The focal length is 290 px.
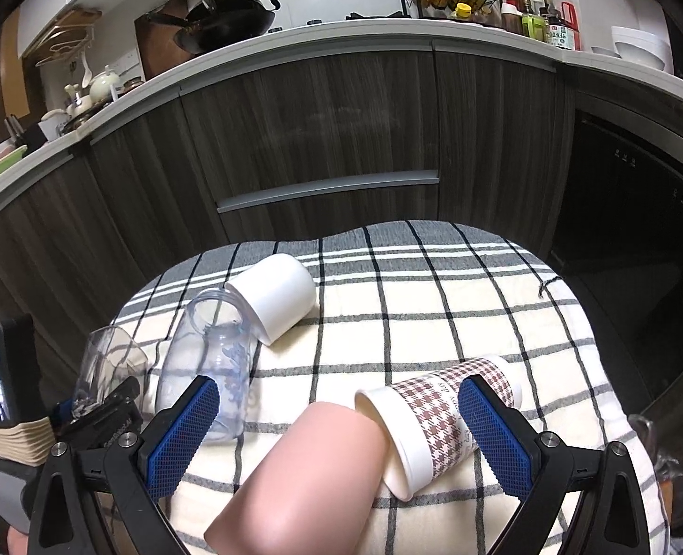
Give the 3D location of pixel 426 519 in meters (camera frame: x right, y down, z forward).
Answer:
(0.055, 0.150, 0.127)

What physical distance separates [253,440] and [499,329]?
22.9 cm

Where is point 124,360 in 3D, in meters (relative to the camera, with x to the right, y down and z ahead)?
(-0.204, 0.074, 0.205)

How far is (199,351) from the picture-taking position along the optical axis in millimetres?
193

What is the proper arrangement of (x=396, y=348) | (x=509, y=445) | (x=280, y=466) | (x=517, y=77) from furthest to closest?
(x=517, y=77)
(x=396, y=348)
(x=280, y=466)
(x=509, y=445)

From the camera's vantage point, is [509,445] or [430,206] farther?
[430,206]

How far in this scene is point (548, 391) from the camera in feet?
0.575

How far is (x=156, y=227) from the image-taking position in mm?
736

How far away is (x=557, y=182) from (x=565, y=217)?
4.13 inches

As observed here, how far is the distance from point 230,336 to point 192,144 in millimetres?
612

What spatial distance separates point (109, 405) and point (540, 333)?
36.1 centimetres

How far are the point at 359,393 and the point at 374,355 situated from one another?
85 millimetres

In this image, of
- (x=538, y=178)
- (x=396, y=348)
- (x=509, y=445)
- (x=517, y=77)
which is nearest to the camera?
(x=509, y=445)

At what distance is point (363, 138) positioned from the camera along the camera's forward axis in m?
0.622

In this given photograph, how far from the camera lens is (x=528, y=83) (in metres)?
0.484

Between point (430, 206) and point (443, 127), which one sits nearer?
point (443, 127)

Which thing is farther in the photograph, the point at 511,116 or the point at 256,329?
the point at 511,116

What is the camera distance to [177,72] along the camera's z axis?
0.450 metres

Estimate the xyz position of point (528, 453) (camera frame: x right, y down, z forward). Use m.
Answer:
(0.053, 0.048, 0.057)

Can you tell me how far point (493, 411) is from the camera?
0.257 ft

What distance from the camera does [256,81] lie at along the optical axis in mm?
517

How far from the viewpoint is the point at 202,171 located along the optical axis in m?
0.648

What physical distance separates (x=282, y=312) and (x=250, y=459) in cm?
12.1
